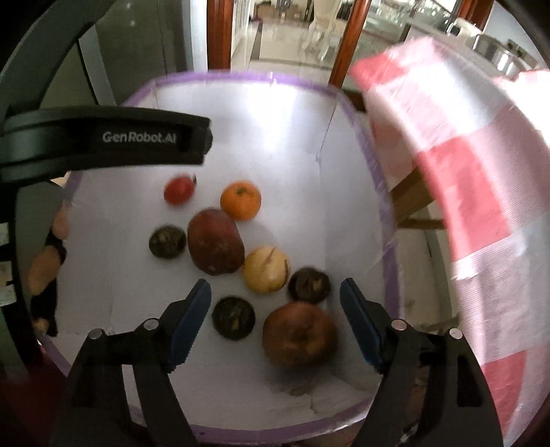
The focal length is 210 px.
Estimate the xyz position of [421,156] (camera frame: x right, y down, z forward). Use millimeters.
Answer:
(73, -36, 84)

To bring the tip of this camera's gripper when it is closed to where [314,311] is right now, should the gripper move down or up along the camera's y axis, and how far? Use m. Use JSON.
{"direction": "down", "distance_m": 0.032}

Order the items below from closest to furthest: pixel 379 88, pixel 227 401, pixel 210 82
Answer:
pixel 379 88, pixel 227 401, pixel 210 82

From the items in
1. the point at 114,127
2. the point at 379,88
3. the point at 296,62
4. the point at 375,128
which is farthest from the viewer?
the point at 296,62

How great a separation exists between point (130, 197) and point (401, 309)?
0.283m

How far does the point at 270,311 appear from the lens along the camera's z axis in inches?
7.79

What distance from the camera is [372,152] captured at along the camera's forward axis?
0.158m

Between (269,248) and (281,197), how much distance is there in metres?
0.086

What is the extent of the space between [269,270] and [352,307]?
0.331 feet

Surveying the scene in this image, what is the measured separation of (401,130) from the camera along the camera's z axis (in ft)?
0.302

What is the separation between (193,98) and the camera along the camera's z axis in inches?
8.68

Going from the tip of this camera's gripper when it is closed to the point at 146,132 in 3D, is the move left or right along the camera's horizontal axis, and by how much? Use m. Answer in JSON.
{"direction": "left", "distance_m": 0.047}

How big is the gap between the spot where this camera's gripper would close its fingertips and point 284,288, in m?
0.085

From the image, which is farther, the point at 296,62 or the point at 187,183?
the point at 296,62

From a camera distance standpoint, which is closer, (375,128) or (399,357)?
(399,357)

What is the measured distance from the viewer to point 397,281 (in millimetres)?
107

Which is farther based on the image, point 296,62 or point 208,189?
point 296,62

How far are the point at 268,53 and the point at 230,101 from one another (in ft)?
6.741

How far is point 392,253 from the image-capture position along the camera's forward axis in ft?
0.385

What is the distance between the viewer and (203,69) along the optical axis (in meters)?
0.898

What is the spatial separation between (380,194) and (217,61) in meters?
1.277

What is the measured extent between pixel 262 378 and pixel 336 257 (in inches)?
5.55

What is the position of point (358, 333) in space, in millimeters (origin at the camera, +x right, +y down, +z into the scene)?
(37, 47, 80)

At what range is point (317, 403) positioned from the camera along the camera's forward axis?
4.01 inches

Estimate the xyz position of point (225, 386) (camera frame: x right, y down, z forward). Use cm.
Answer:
(-4.8, 15.2, 15.7)

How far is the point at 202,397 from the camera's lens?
148 mm

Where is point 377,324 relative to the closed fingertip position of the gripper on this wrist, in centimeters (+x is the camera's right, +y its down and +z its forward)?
(4.0, 0.3, -5.6)
